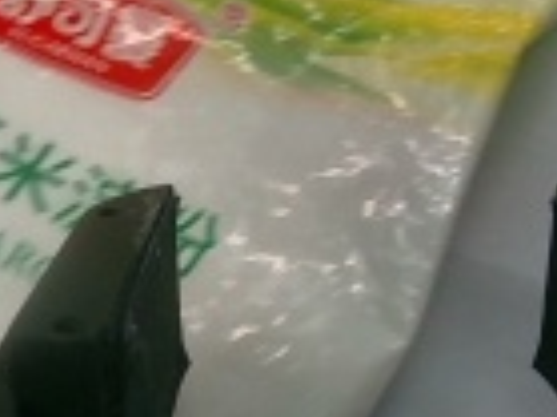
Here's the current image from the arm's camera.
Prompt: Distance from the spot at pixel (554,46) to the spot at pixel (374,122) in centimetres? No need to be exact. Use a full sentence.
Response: The vector from the spot at pixel (374,122) to the spot at pixel (554,46) has a length of 3 cm.

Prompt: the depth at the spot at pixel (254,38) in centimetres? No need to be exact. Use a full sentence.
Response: The distance between the lens and the spot at pixel (254,38) is 14 cm.

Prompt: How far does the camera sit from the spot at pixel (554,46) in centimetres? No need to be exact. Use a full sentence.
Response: The camera's distance to the spot at pixel (554,46) comes out to 14 cm.

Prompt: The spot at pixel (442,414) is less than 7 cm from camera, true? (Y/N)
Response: N

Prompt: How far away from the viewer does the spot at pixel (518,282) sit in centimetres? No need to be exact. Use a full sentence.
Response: The spot at pixel (518,282) lies at roughly 13 cm from the camera.

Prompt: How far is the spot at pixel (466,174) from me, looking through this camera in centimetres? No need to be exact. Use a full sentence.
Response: Seen from the camera, the spot at pixel (466,174) lies at a depth of 13 cm.

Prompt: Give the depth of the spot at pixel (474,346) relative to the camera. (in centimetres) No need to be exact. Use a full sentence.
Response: The range from the camera to the spot at pixel (474,346) is 13 cm.

